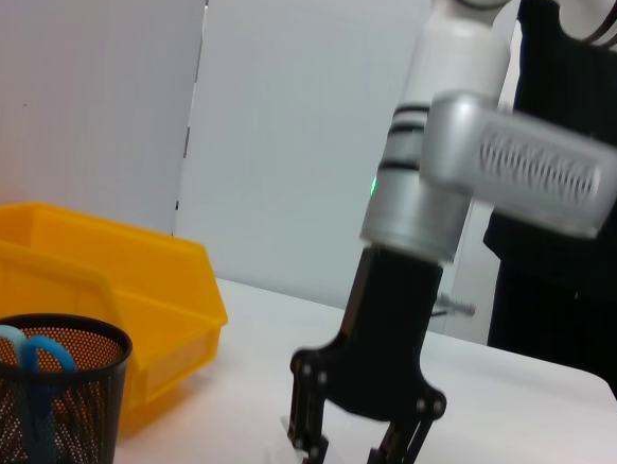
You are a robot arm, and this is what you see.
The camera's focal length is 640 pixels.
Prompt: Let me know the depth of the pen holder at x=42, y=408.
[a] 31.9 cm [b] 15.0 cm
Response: [a] 31.9 cm

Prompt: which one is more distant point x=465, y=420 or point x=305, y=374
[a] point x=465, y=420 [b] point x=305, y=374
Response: [a] point x=465, y=420

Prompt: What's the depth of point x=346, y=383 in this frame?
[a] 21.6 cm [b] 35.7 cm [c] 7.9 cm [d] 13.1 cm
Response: [b] 35.7 cm

